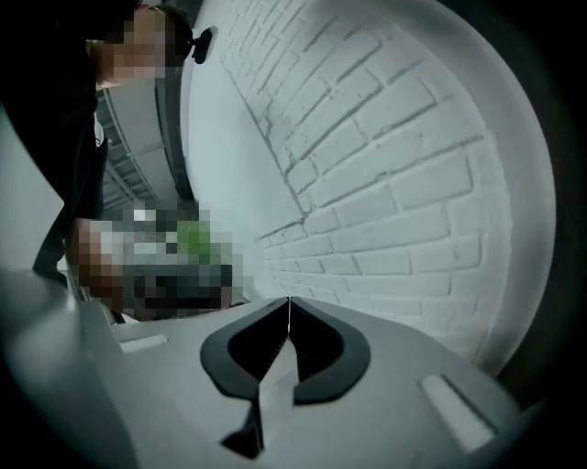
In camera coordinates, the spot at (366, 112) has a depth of 165 millimeters.
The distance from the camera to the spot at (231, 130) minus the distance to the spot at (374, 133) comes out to 290 millimeters.
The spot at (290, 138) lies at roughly 296 millimeters from the camera.
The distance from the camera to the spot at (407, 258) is 212 millimeters.
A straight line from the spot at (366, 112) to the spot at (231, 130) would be 527 millimeters long.
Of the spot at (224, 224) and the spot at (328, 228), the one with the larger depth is the spot at (224, 224).
